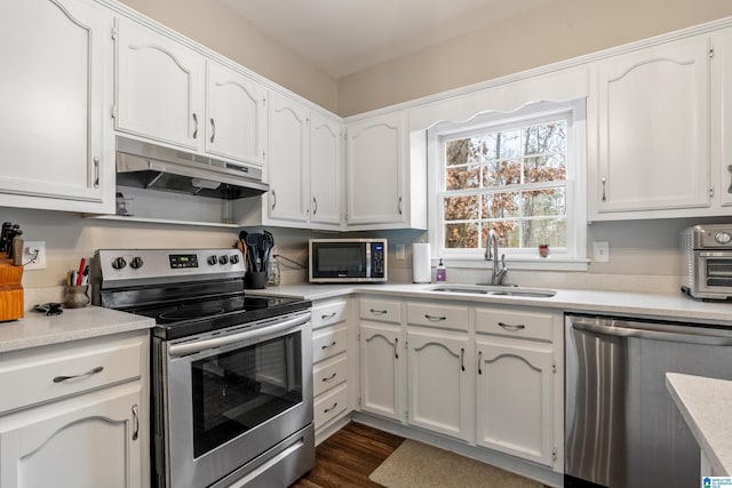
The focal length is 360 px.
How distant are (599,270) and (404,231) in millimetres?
1368

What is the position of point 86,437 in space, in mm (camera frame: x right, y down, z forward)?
(-932, 644, 1187)

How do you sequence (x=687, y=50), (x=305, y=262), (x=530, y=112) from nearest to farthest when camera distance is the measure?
(x=687, y=50)
(x=530, y=112)
(x=305, y=262)

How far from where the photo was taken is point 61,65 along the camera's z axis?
4.62 feet

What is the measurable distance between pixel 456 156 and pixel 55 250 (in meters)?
2.56

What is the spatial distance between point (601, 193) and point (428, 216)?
3.91 feet

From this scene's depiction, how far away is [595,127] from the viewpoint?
196 cm

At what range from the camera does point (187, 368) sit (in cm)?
136

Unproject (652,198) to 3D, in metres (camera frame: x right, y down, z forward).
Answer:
(1.47, -0.23, 1.82)

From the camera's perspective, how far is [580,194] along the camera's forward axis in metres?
2.29

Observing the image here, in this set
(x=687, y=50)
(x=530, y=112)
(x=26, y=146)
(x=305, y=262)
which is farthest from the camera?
(x=305, y=262)

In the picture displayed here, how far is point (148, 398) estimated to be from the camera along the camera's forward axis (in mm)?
1341

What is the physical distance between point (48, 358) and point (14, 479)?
0.34 meters

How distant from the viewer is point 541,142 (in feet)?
8.11

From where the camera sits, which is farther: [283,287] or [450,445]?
[283,287]

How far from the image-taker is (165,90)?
1743mm

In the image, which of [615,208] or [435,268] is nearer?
[615,208]

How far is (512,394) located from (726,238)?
3.92 feet

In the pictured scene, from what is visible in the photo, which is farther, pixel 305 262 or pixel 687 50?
pixel 305 262

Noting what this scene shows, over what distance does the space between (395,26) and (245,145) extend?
142cm

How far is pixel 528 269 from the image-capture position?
238 centimetres

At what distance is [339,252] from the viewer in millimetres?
2611

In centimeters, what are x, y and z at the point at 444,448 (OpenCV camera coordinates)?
(46, 121, 210)
